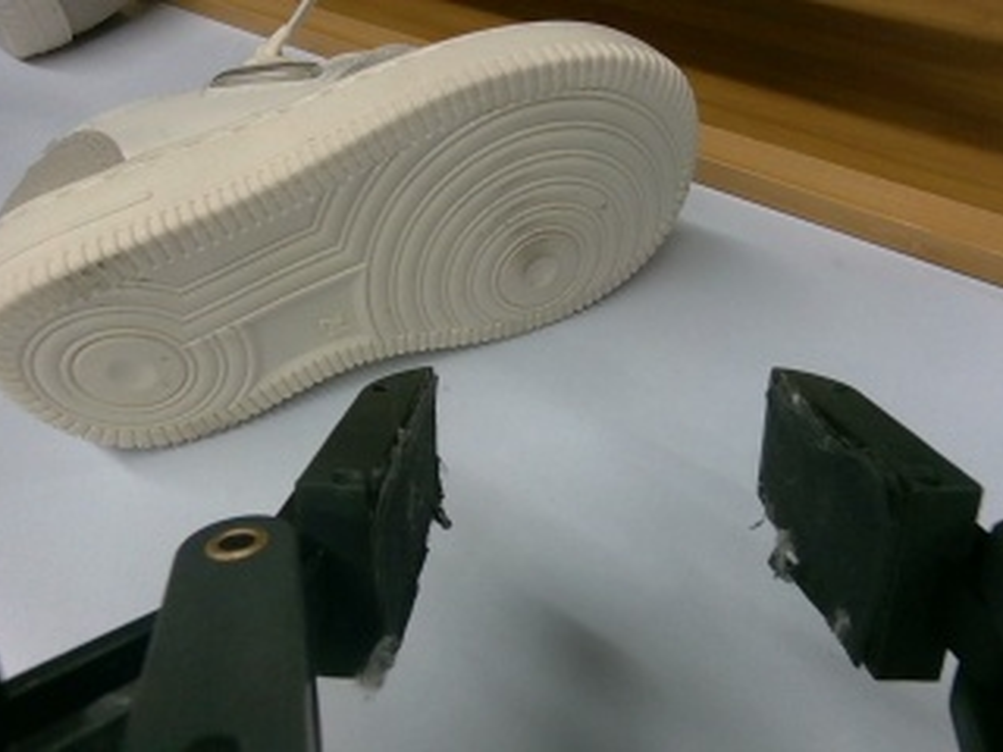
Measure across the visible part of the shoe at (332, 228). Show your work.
True size ~ 8.4 cm
Edge pixels: (273, 43), (375, 359)
Size in pixels = sqrt((375 - 273)**2 + (359 - 43)**2) = 332 px
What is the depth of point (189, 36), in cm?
30.7
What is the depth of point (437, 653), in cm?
13.1
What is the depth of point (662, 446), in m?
0.16
